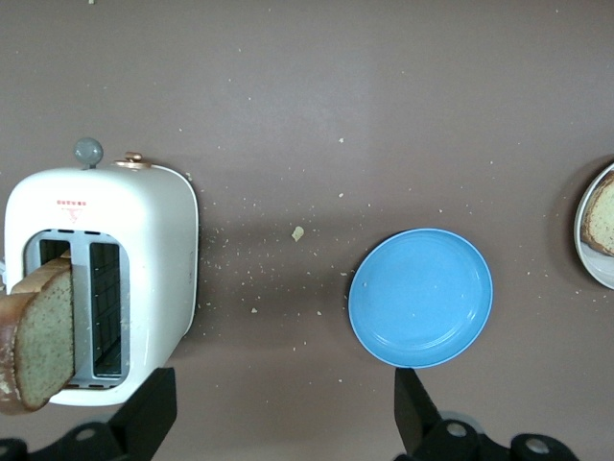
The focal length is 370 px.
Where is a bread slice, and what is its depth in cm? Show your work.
Location: (36, 343)
Opposite edges: (36, 270), (36, 409)
Apparent span = 409 - 270 = 139 px
Real span ≈ 10.8 cm
Distance from the camera = focal length * real span / apparent span = 370 * 10.8 / 139 = 28.7 cm
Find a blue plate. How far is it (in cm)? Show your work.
Location: (420, 292)
Opposite edges: (349, 298), (491, 298)
Apparent span = 491 - 349 = 142 px
Real span ≈ 19.8 cm
Distance from the camera = focal length * real span / apparent span = 370 * 19.8 / 142 = 51.6 cm
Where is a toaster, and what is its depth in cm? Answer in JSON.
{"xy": [125, 215], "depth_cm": 31.6}
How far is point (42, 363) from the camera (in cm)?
29.3
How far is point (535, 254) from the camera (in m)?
0.527
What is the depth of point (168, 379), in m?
0.143
